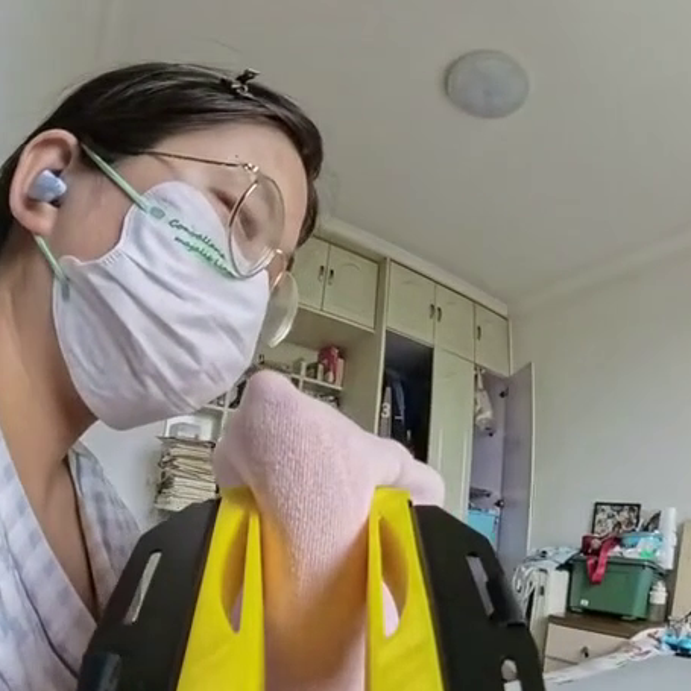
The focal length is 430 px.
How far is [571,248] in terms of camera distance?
3.188 meters

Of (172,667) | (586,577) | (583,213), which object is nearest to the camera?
(172,667)

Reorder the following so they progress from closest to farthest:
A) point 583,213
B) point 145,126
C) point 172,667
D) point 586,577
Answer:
point 172,667 < point 145,126 < point 586,577 < point 583,213

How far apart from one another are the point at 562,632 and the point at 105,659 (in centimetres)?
257.9

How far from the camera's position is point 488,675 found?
5.6 centimetres

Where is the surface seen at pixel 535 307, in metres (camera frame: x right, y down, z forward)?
(1.685, -0.421, 3.800)

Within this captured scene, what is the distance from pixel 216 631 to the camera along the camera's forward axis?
0.205 ft

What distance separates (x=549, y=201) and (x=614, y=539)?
2.221m

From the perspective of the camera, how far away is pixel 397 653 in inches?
2.35

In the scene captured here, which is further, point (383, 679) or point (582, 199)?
point (582, 199)

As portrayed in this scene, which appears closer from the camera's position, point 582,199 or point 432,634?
point 432,634

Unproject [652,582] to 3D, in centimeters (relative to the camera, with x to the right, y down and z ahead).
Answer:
(178.5, 114.9, 182.8)

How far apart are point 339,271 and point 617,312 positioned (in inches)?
83.52

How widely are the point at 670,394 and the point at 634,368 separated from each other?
358 mm

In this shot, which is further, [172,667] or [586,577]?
[586,577]

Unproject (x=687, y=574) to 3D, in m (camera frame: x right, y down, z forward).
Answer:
(1.978, 1.071, 1.754)

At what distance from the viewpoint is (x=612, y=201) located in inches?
105.84

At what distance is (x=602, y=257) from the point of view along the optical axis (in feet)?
10.457

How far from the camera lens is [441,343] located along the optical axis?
11.243 ft

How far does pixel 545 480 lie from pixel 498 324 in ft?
4.871

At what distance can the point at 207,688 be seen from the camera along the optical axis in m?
0.051

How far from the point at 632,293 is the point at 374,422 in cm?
222.6

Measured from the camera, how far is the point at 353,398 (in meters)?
3.258
